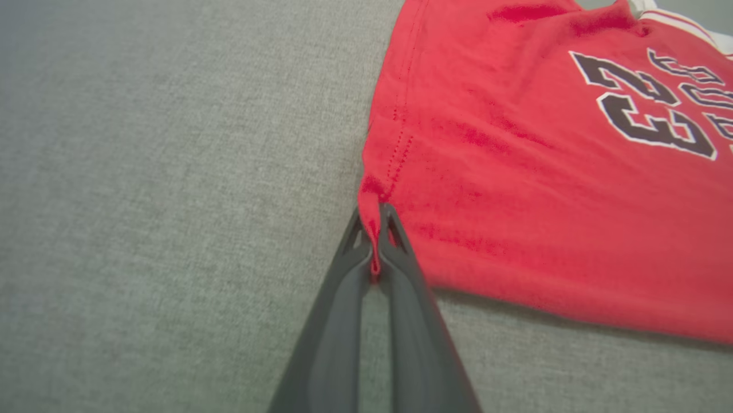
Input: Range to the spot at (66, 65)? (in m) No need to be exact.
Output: Somewhere near 0.13 metres.
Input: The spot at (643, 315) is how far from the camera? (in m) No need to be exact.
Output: The camera is 0.11 metres from the spot at (643, 315).
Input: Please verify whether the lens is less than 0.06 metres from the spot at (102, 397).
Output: no
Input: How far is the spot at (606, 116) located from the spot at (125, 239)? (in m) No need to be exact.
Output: Just about 0.24 metres.
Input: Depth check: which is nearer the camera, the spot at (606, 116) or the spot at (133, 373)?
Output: It looks like the spot at (133, 373) is nearer.
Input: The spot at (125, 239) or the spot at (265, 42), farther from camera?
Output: The more distant is the spot at (265, 42).
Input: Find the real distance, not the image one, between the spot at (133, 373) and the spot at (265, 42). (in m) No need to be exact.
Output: It's about 0.16 metres.
